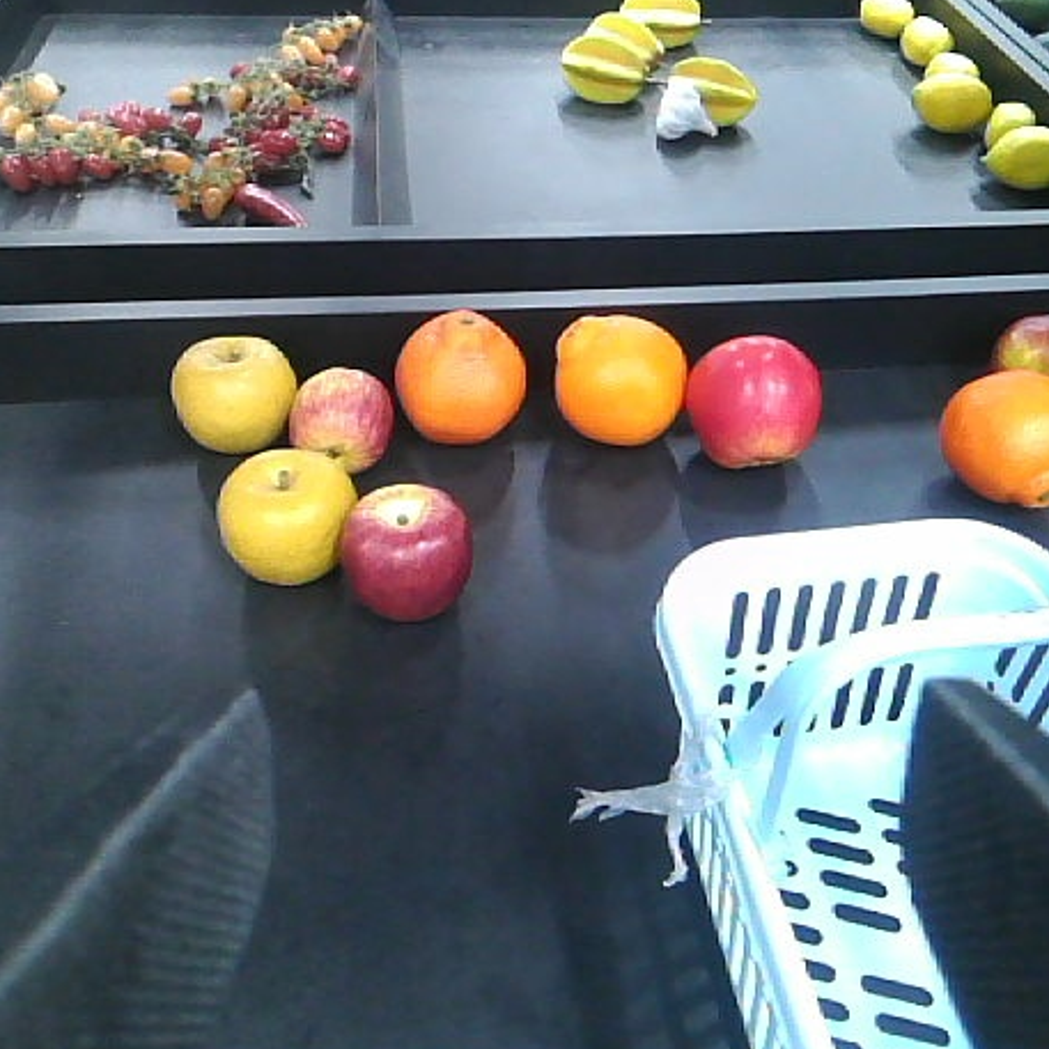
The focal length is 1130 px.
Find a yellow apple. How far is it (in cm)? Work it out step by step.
Position in the image: (235, 384)
Opposite edges: (173, 394), (292, 394)
Size in pixels = 292 - 173 = 119 px
Actual size: about 7.6 cm
Depth = focal length * actual size / size in pixels = 1130 * 7.6 / 119 = 72.2 cm
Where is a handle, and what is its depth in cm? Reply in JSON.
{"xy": [953, 643], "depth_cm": 36.7}
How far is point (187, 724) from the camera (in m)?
0.106
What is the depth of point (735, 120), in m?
1.266
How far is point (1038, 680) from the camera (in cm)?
54.3
